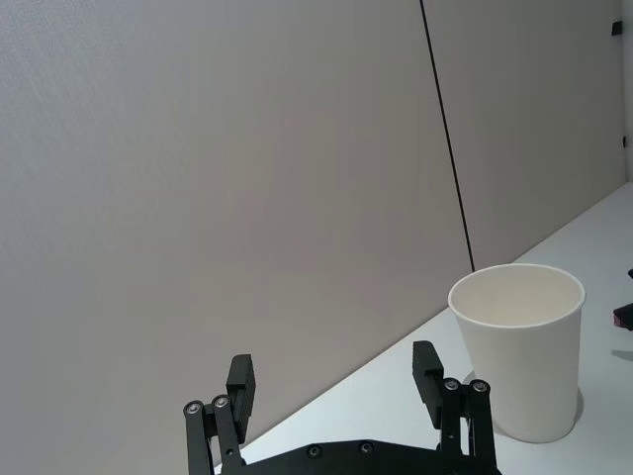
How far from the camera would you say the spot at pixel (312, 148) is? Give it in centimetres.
36.5 centimetres

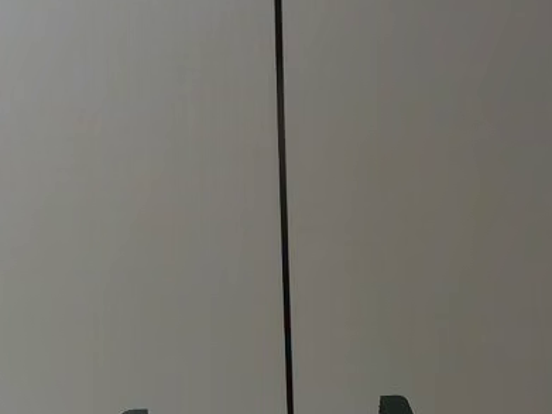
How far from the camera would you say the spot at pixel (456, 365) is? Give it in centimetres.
33.0 centimetres

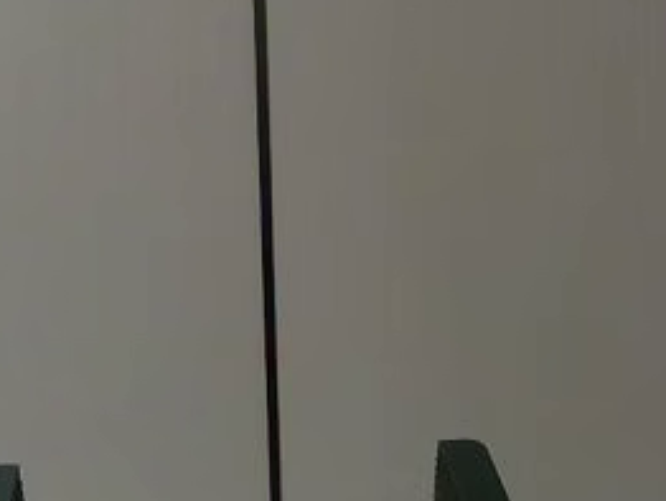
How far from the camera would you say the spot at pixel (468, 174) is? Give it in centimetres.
33.1 centimetres

